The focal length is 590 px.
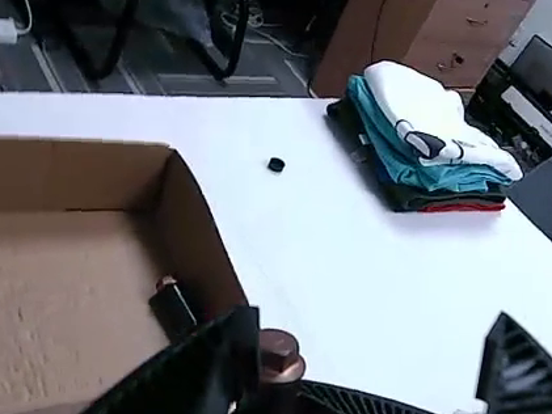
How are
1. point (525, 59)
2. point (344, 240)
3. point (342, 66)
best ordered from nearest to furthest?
point (344, 240) → point (342, 66) → point (525, 59)

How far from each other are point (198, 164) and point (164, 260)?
13.1 centimetres

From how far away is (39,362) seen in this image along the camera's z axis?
0.354 metres

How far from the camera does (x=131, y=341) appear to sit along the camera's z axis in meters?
0.386

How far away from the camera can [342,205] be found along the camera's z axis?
1.921 feet

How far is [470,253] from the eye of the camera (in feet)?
1.968

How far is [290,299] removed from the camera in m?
0.465

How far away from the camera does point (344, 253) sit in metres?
0.530

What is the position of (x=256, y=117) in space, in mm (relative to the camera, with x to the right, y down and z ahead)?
(-21, -98, 649)

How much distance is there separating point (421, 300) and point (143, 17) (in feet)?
7.107

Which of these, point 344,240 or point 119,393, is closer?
point 119,393

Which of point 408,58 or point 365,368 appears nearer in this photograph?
point 365,368

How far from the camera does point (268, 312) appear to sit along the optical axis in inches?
17.59

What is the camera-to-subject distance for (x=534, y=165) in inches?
105.48

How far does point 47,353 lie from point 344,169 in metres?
0.370

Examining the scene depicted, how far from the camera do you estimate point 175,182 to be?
0.457 meters

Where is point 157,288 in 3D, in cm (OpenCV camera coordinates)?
(-8.4, 5.8, 42.2)

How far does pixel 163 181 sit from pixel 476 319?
30.1cm

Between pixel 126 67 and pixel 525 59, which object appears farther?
pixel 525 59

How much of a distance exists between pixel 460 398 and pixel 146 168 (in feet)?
0.980

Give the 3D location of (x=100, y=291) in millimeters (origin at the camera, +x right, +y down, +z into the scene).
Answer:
(-120, 58, 406)

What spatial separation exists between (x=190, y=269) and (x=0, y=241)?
129mm

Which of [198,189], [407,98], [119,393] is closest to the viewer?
[119,393]
